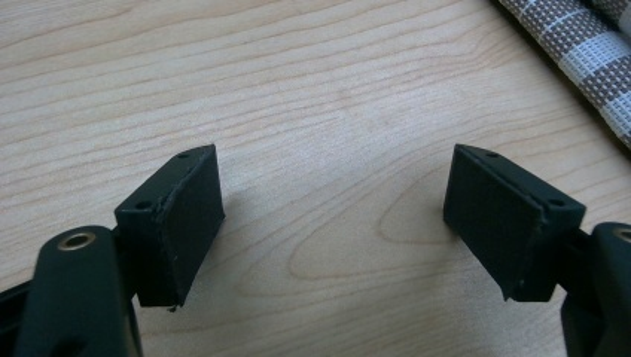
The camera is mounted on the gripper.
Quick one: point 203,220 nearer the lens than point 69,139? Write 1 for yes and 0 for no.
1
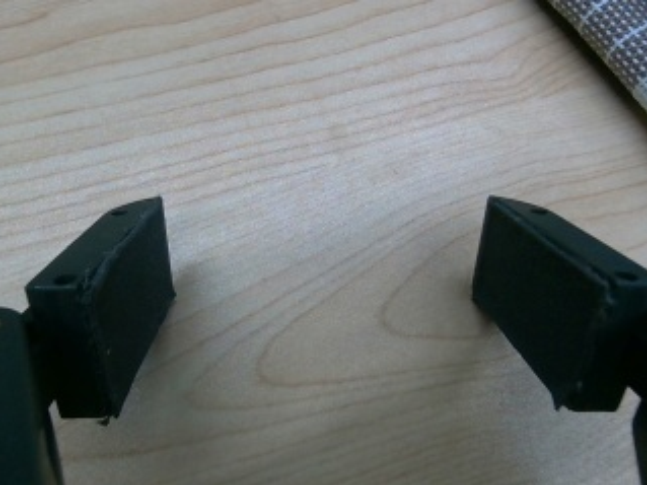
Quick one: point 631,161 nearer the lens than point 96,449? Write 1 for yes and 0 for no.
0
